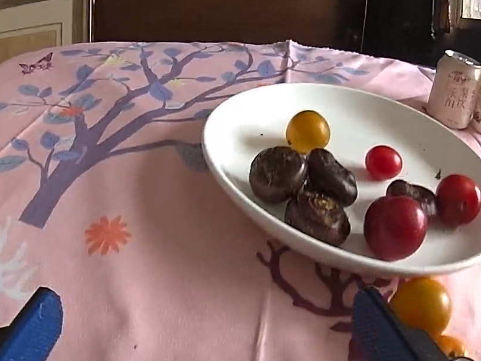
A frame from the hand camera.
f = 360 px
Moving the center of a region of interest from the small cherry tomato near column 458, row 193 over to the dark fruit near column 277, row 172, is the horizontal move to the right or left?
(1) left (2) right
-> 1
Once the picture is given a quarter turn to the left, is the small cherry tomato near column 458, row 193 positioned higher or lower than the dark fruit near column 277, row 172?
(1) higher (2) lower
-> 1
